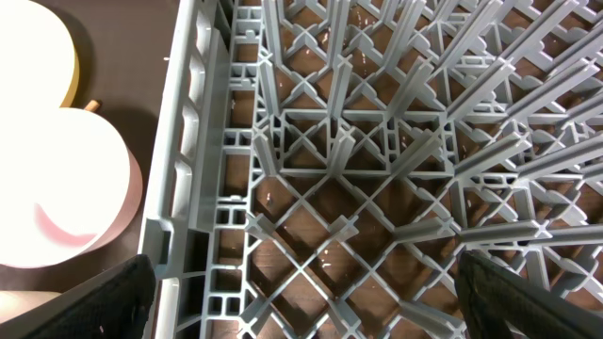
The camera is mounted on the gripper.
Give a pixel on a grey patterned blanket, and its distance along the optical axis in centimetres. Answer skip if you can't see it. skip
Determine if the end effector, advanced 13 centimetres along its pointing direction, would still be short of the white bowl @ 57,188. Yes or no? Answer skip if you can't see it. yes
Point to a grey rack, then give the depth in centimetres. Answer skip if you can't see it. 311,188, 25.2 centimetres
